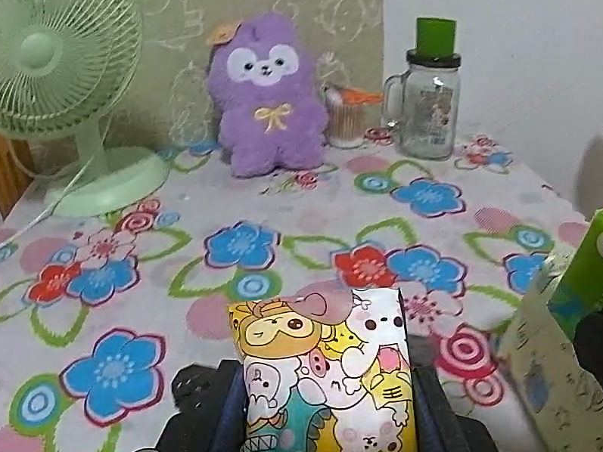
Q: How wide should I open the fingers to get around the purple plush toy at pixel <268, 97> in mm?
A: 126 millimeters
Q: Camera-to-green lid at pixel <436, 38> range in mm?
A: 517 millimeters
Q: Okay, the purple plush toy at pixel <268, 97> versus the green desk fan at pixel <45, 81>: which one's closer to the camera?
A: the green desk fan
